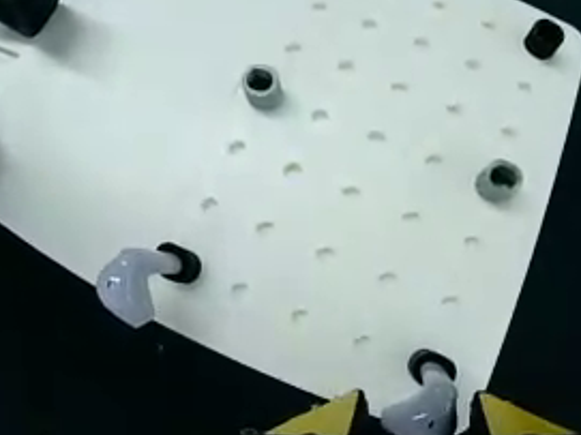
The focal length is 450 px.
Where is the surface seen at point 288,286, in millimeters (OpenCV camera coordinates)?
(-1, 20, 135)

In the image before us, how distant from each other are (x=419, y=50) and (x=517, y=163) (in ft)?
0.173

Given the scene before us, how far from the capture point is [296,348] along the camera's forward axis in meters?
0.131

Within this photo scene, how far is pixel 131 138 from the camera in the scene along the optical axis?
5.96 inches

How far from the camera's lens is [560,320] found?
0.128m

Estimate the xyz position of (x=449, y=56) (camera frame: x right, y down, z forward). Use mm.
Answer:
(53, -57, 144)

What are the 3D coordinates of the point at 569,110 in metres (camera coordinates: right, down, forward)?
(0.097, -0.040, 0.135)

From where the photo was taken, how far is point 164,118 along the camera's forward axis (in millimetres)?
151

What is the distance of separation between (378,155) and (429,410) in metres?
0.079

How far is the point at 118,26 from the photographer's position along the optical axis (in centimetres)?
16.3

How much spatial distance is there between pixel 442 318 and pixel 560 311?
0.043 meters

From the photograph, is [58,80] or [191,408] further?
[58,80]

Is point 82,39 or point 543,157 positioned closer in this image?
point 543,157

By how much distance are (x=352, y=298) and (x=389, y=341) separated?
0.017 metres

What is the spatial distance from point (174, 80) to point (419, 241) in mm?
101

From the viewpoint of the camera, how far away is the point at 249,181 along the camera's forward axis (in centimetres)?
14.3

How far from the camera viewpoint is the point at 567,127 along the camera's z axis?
0.134 meters

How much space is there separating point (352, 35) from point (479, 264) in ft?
0.295

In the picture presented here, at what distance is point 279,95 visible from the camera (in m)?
0.142

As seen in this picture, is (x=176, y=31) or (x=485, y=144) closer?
(x=485, y=144)

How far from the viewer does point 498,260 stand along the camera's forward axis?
129 mm
